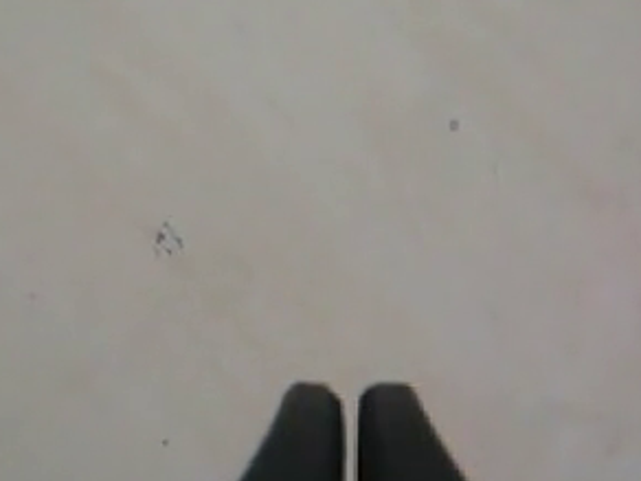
Find the difference in distance from the camera, the spot at (563, 187) versus the spot at (88, 466). Answer in millimeters. Digits only.
66

From where this photo was taken, how far away is the spot at (372, 97), in millimeters? Digits only.
431

Estimate, in the real 3D scene, the distance from the spot at (372, 97) to the spot at (587, 326). Answer in millimeters. Digits only.
125

Measure the straight-line distance from the spot at (88, 466) to the spot at (444, 312). Answer in millimeters. Digits only.
141

What's the distance to the spot at (143, 247) from the camera position, in millimeters? Digits only.
397

